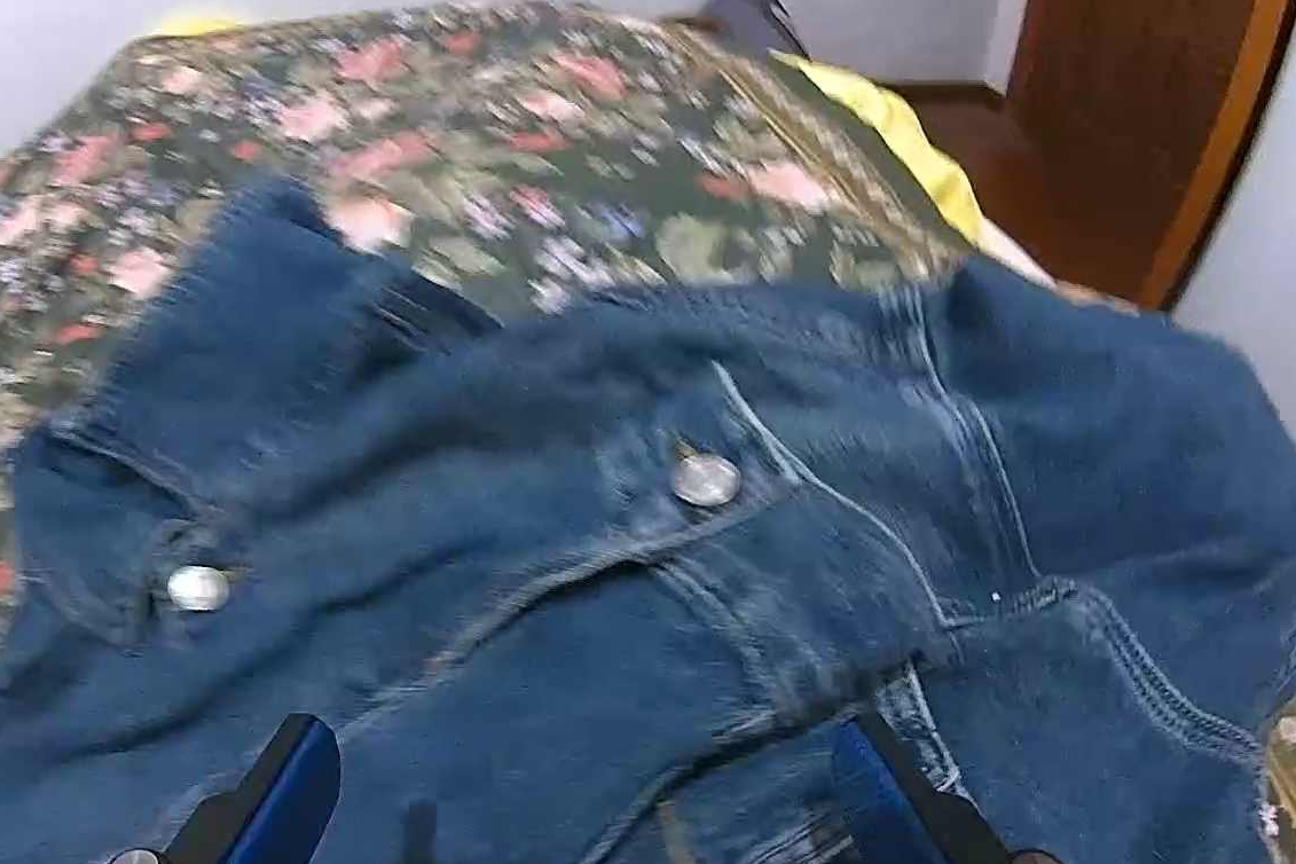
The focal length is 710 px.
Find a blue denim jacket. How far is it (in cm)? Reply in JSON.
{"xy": [1038, 528], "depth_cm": 18.4}
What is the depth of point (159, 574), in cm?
22.5
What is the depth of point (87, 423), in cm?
22.2
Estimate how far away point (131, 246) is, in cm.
38.1
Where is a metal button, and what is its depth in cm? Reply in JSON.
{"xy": [707, 482], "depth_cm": 18.4}
